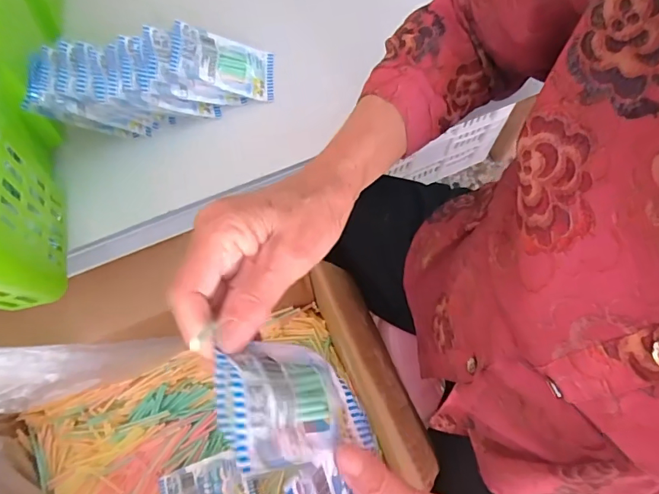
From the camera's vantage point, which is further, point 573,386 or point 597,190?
point 573,386

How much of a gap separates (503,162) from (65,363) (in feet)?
3.775

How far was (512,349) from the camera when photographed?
33.2cm

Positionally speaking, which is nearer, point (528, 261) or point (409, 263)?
point (528, 261)

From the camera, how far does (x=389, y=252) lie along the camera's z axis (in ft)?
2.067

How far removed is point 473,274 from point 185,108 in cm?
31.7

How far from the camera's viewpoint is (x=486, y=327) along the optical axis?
35.5 cm

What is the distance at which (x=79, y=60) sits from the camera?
421 millimetres

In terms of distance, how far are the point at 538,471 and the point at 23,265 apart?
0.446 metres

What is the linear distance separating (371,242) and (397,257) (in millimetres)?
43

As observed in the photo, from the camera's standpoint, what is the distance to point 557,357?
271 millimetres

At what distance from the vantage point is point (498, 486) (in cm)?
43.0

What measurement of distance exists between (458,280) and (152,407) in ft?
1.401

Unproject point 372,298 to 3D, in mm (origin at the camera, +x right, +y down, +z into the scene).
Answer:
(59, 70, 625)

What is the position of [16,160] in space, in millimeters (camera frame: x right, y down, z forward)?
(-229, -64, 336)

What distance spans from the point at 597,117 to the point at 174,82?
0.363 metres

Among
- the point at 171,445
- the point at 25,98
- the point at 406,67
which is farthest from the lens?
the point at 171,445

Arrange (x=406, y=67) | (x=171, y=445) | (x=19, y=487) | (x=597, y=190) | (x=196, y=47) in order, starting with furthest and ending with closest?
1. (x=171, y=445)
2. (x=19, y=487)
3. (x=196, y=47)
4. (x=406, y=67)
5. (x=597, y=190)

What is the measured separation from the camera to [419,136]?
13.44 inches

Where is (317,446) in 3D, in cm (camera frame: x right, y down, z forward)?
(-0.6, 10.3, 23.9)

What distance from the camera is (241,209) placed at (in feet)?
0.758

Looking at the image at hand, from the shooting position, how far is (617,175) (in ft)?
0.736

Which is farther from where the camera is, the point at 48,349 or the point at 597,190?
the point at 48,349
